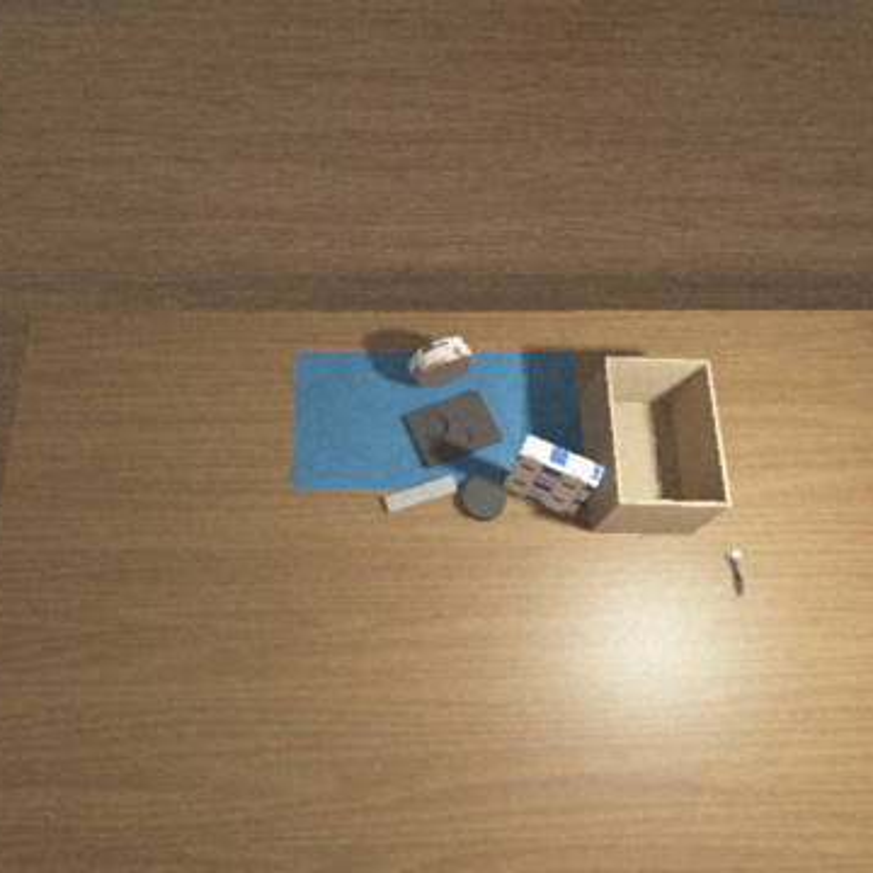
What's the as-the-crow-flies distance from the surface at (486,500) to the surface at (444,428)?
12.1 cm
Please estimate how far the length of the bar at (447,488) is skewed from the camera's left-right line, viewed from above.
20 deg
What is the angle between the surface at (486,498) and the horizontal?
0 deg
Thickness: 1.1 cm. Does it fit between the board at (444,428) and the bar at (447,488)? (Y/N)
Y
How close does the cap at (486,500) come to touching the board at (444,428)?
3.9 cm
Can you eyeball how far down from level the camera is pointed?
67 deg
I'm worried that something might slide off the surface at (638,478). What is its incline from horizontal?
0 deg
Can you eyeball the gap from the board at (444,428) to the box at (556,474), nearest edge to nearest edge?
4.3 cm
